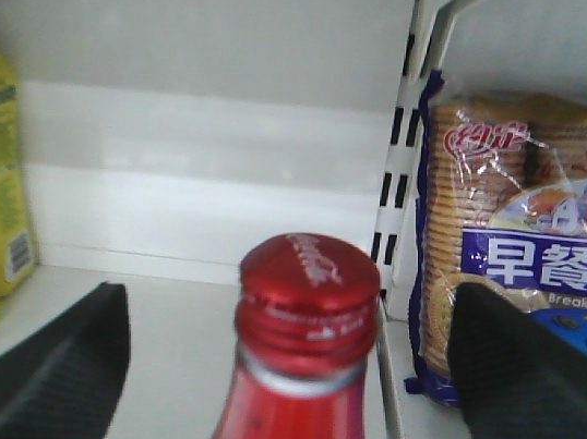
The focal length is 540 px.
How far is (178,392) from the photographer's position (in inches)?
13.31

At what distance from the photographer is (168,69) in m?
0.377

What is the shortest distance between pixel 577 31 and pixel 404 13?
0.350 ft

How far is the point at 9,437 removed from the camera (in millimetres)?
66

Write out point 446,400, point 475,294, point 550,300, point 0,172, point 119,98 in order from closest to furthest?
point 475,294 < point 446,400 < point 550,300 < point 0,172 < point 119,98

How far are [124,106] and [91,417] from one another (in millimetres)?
347

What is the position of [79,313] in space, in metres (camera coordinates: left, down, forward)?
(0.039, 0.017, 0.099)

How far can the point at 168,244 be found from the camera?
435mm

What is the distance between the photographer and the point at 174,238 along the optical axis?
432mm

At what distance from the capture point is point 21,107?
394mm

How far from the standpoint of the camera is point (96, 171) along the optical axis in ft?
1.351

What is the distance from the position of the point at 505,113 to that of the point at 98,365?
0.911 feet

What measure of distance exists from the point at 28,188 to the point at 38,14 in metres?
0.131

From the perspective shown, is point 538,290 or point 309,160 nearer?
point 538,290

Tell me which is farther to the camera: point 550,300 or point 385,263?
point 385,263

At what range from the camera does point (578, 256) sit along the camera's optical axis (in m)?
0.299

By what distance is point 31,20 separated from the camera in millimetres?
369

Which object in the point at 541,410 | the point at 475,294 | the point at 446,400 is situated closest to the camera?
the point at 541,410

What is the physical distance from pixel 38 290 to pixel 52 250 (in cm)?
3.8

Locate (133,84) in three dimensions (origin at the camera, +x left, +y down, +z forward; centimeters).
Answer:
(11.4, -9.7, 38.3)

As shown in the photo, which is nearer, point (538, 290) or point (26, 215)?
point (538, 290)

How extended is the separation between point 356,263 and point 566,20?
0.301 meters

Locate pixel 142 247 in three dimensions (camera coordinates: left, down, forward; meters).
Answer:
(0.121, 0.023, 0.437)
